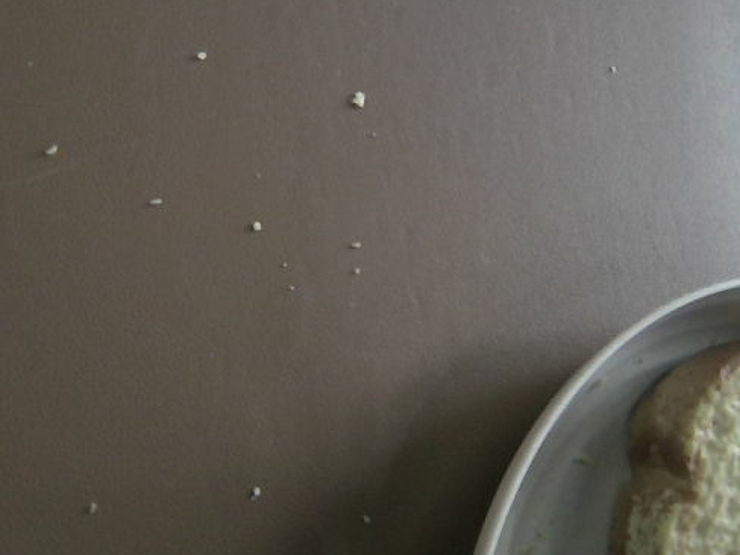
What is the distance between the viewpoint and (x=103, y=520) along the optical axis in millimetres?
151

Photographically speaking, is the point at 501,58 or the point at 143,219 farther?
the point at 501,58

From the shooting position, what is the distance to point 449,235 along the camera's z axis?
18.5 cm

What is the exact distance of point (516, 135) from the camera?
19.5 centimetres

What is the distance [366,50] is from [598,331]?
0.099 m

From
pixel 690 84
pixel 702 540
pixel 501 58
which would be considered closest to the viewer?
pixel 702 540

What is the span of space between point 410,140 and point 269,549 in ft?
0.346

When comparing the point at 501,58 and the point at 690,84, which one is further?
the point at 690,84

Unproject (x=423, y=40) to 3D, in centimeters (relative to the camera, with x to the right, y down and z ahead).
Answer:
(1.5, -6.4, 19.0)

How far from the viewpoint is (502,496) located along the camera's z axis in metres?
0.172

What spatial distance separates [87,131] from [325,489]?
0.098m

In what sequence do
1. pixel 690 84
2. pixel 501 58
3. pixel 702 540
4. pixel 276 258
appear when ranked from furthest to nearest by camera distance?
1. pixel 690 84
2. pixel 501 58
3. pixel 276 258
4. pixel 702 540

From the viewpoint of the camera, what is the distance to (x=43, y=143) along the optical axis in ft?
0.512

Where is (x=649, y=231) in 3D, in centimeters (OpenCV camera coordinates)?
(8.2, -1.4, 20.5)

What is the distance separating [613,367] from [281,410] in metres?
0.080

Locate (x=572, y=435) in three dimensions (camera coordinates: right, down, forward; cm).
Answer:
(4.9, 3.8, 16.9)

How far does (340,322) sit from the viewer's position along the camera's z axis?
0.172 m

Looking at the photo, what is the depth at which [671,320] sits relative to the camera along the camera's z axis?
0.558 ft

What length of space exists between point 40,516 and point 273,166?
0.091m

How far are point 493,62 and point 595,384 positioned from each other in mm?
92

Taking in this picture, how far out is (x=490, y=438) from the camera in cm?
18.0

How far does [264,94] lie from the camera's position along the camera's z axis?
0.569ft

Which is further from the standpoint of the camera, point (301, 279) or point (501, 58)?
point (501, 58)
